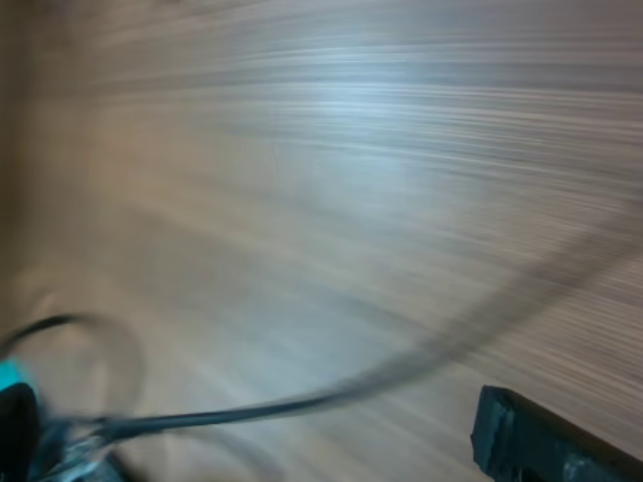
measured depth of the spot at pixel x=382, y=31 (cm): 31.9
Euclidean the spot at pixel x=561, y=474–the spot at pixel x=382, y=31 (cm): 30.2
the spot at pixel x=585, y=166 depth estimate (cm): 25.7
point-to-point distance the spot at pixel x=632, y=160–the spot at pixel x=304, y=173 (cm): 20.9
